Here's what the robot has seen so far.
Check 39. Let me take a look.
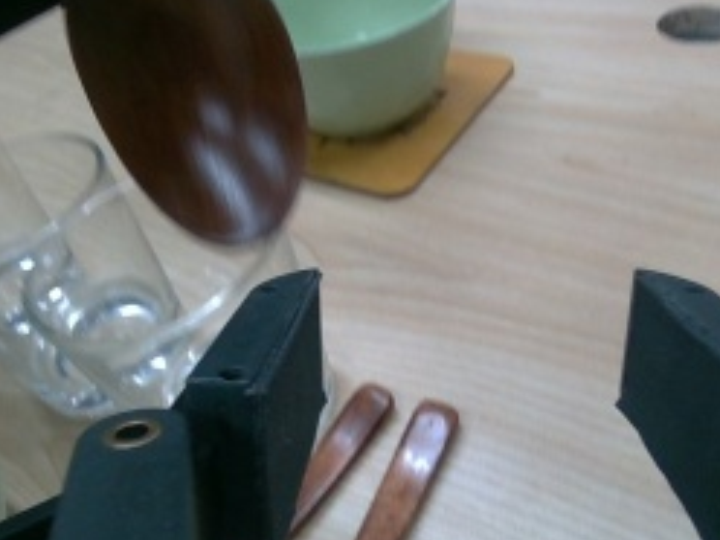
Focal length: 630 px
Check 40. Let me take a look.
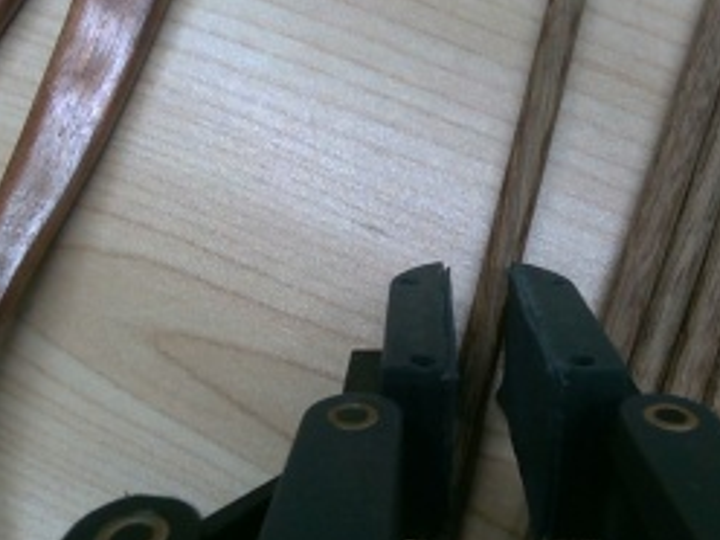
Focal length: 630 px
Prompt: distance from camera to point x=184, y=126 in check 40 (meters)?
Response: That's 0.123 m.

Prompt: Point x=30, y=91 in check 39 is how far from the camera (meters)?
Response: Looks like 0.492 m.

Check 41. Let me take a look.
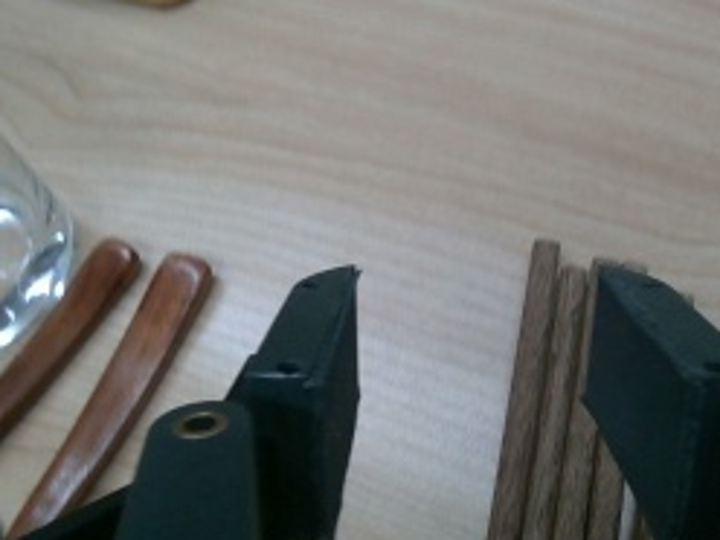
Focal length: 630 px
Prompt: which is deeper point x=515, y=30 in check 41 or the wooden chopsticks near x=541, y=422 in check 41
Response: Probably point x=515, y=30 in check 41.

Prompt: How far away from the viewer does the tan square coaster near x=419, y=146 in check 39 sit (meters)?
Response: Depth: 0.330 m.

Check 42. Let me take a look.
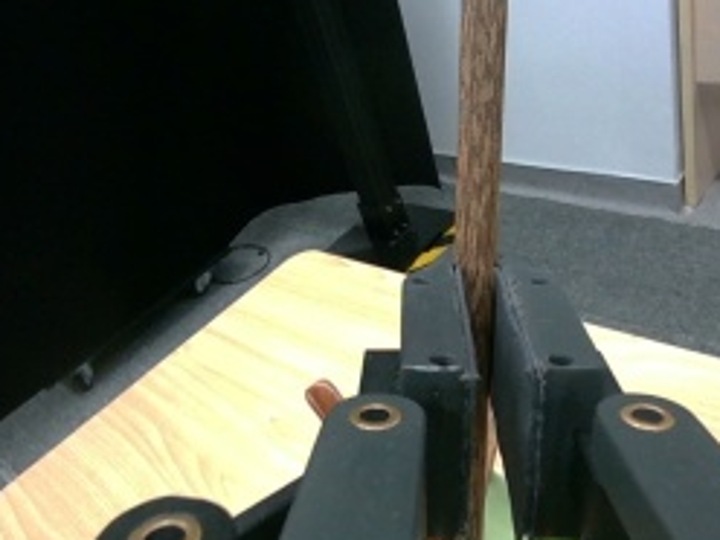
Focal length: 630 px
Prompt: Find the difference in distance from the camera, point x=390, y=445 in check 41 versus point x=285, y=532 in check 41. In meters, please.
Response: Close to 0.075 m.

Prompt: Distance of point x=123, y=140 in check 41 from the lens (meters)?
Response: The camera is 0.225 m from point x=123, y=140 in check 41.

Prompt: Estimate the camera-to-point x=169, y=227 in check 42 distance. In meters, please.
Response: 1.557 m, roughly.

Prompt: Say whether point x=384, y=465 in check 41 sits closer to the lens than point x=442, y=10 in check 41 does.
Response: Yes

